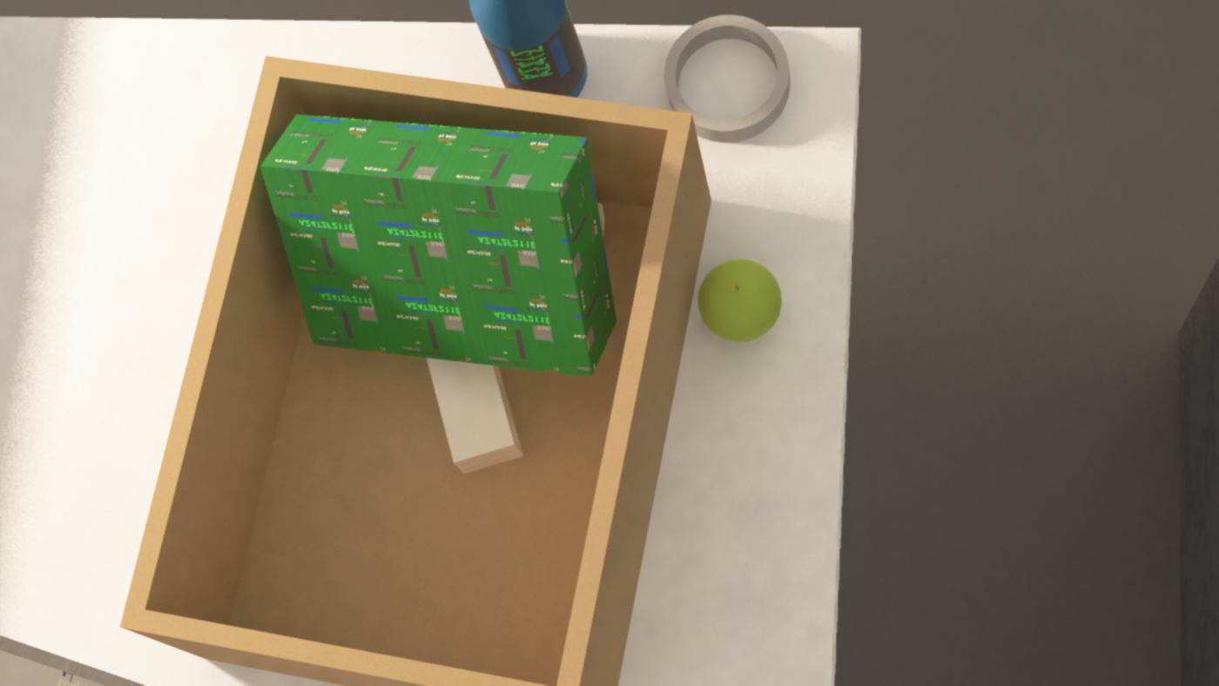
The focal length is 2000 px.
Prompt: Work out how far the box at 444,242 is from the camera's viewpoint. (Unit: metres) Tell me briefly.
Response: Around 1.33m.

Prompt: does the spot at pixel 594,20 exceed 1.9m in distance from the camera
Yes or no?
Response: Yes

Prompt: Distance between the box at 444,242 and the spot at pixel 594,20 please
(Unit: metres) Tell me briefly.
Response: It comes to 1.18m.

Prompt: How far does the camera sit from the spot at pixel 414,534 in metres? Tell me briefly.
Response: The camera is 1.45m from the spot at pixel 414,534.

